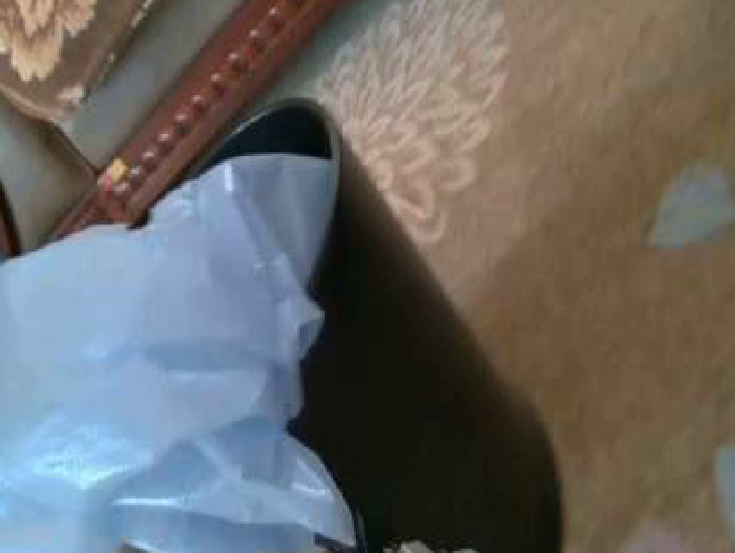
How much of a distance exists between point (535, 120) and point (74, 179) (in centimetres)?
72.8

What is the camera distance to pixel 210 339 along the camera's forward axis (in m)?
0.21

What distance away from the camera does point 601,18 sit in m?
0.62

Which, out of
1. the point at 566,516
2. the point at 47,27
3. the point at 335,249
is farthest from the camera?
the point at 47,27

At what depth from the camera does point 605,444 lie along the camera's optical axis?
421mm

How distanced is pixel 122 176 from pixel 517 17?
0.63 m

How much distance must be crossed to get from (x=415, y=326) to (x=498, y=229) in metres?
0.29

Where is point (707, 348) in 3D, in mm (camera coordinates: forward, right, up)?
(413, 229, -38)

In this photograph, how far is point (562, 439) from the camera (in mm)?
442

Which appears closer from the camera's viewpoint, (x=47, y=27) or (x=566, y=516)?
(x=566, y=516)

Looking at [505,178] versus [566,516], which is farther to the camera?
[505,178]

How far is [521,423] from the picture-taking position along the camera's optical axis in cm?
39.7

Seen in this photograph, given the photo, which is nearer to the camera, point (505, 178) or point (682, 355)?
point (682, 355)

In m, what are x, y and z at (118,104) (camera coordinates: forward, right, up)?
(0.892, -0.386, 0.199)

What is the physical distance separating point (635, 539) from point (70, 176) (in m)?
0.90

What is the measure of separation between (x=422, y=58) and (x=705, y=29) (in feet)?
1.12

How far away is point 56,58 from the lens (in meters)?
0.76

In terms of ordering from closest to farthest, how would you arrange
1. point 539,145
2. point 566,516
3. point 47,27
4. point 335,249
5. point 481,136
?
point 335,249 < point 566,516 < point 539,145 < point 481,136 < point 47,27

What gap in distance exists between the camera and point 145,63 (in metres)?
0.87

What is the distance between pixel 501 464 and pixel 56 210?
87.5cm

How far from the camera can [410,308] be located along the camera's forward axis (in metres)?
0.31

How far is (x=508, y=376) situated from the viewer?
496 mm

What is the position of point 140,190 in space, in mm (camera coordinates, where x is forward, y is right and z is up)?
(956, -380, 107)
